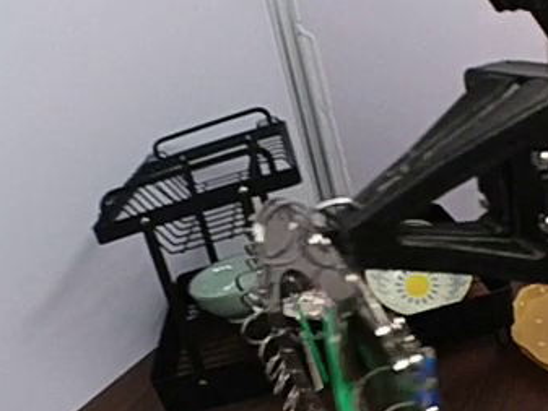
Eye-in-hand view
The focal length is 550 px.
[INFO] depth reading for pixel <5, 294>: 60.7 cm
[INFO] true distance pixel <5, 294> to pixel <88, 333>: 13.1 cm
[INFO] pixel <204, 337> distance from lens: 71.2 cm
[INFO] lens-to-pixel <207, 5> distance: 82.6 cm
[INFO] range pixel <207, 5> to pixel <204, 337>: 50.3 cm
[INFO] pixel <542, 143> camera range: 14.2 cm
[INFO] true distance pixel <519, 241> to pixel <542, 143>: 3.6 cm
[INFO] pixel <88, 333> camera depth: 69.0 cm
